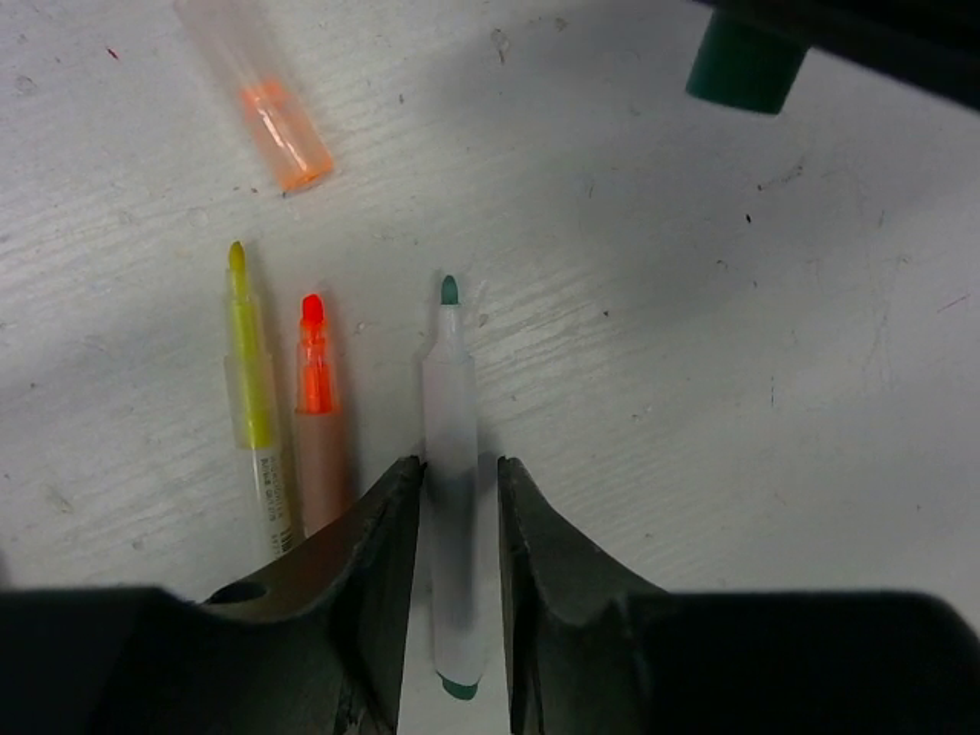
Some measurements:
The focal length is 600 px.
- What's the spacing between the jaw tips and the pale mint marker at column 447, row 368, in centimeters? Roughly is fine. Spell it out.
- Three centimetres
